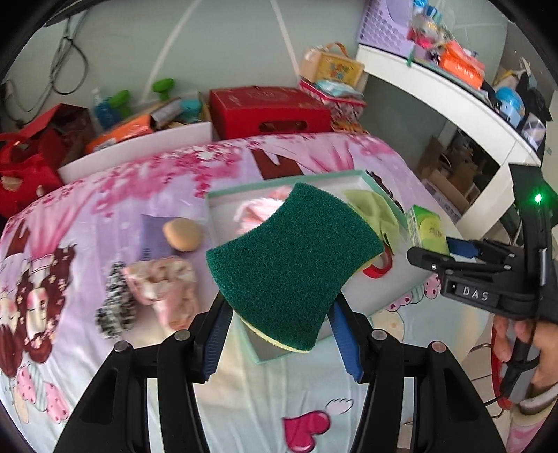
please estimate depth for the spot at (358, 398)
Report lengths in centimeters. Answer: 17.7
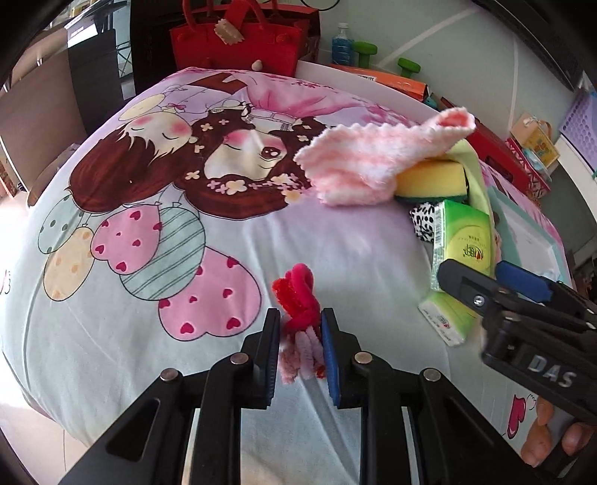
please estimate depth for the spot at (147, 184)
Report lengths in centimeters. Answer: 16.0
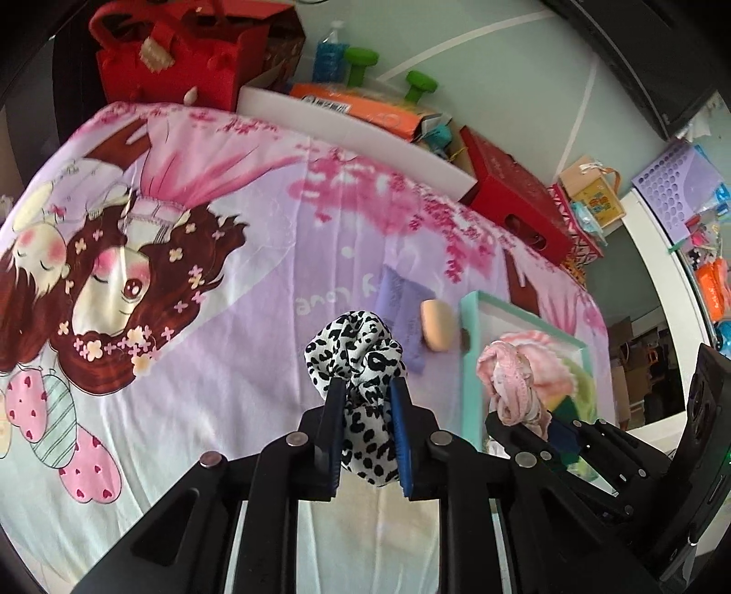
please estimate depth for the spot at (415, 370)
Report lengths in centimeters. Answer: 24.7
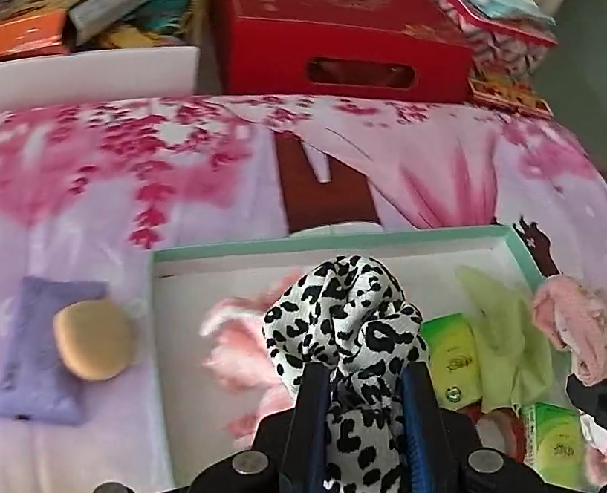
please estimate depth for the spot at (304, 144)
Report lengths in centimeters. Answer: 41.0
